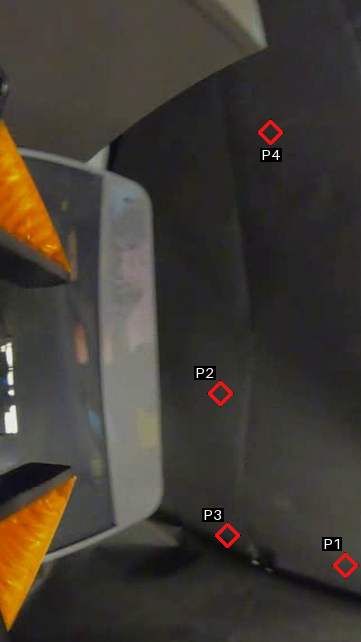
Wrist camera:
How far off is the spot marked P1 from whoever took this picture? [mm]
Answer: 421 mm.
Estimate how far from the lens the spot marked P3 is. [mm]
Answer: 592 mm.
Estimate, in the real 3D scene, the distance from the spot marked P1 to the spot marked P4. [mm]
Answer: 719 mm.
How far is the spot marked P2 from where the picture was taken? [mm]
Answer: 603 mm.
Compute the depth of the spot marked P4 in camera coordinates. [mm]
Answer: 519 mm.
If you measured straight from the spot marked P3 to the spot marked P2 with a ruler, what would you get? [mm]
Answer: 279 mm.
